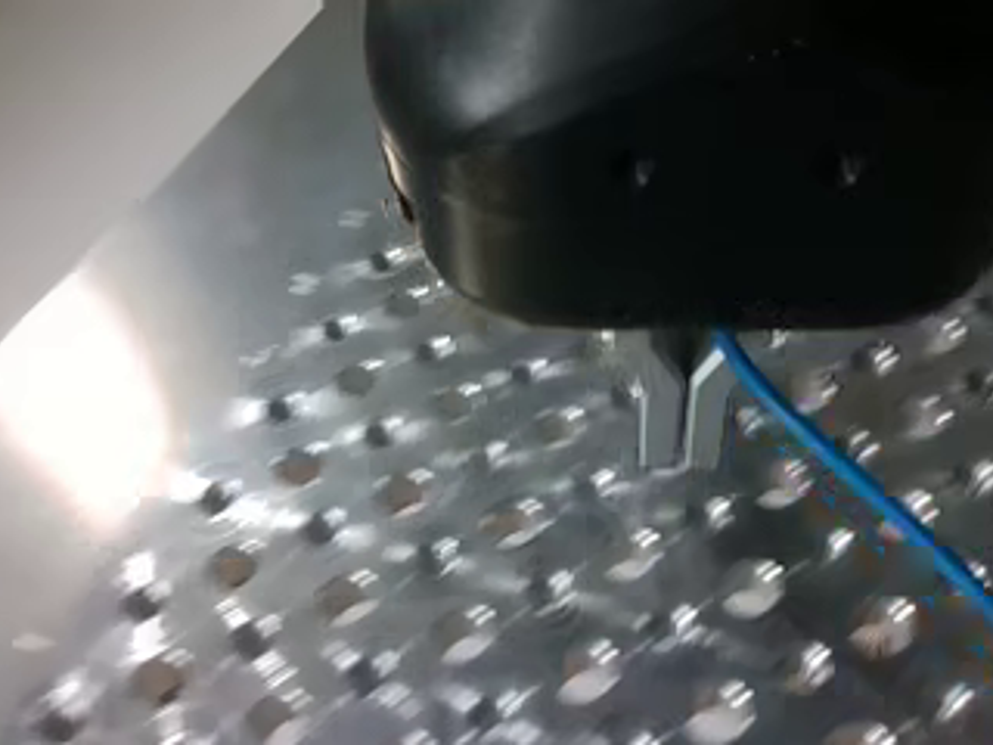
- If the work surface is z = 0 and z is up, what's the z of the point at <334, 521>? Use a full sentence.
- Relative to the work surface, the height of the point at <334, 521> is 0.0 inches.
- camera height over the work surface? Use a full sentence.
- The camera is 5.3 inches above the work surface.
